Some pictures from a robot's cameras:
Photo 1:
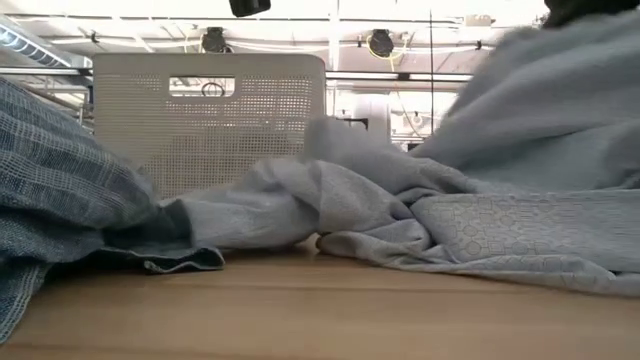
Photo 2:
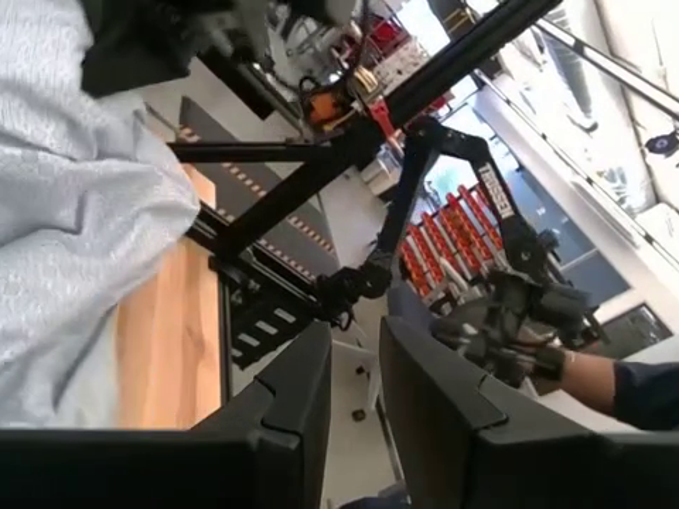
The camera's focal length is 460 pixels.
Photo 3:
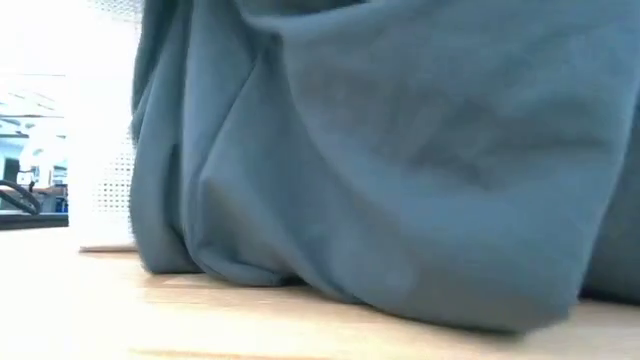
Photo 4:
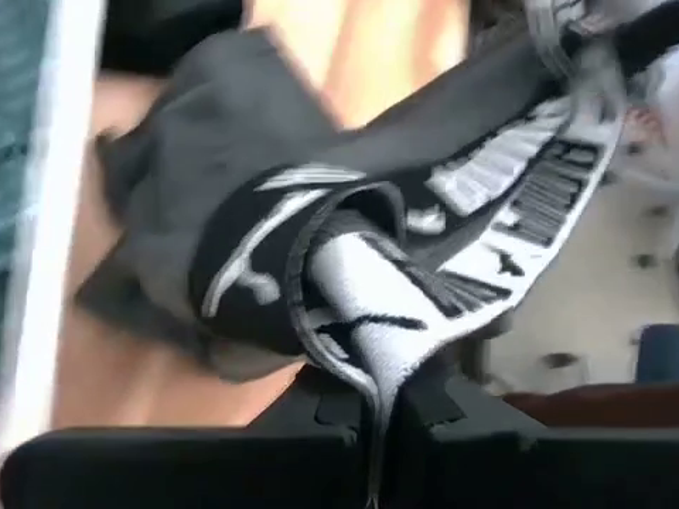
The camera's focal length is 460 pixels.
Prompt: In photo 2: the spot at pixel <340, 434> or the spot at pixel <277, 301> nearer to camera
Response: The spot at pixel <277, 301>.

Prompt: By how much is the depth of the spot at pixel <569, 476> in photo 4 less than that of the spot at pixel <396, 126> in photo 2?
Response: 557 millimetres.

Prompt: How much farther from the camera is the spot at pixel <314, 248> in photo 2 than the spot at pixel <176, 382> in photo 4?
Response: 2837 millimetres.

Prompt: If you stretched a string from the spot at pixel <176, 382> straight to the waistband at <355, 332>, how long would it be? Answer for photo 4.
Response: About 201 millimetres.

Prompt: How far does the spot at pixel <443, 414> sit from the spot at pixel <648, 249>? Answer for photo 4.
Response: About 2385 millimetres.

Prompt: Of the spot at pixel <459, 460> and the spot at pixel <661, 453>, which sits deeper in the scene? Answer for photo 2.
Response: The spot at pixel <459, 460>.

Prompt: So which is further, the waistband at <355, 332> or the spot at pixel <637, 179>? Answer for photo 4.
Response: The spot at pixel <637, 179>.

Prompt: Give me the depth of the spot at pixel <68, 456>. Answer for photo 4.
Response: About 33 millimetres.

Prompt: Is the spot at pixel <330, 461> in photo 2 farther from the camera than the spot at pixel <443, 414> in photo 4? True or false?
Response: True.

